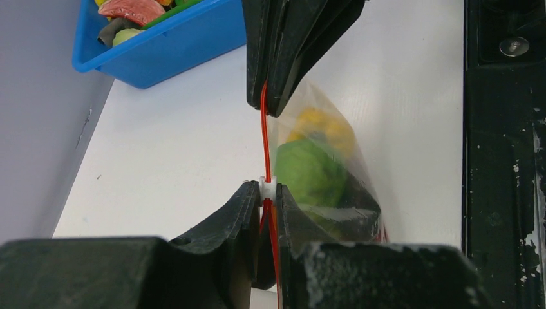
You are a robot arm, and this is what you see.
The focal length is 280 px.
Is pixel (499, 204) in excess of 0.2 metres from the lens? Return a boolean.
True
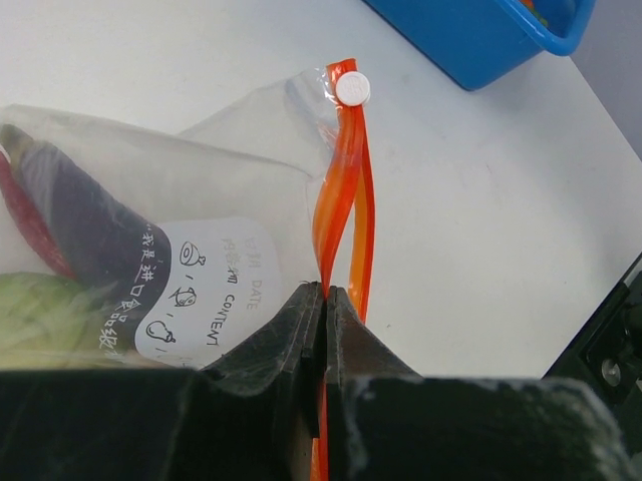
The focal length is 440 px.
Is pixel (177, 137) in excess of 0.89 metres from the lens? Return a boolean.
False
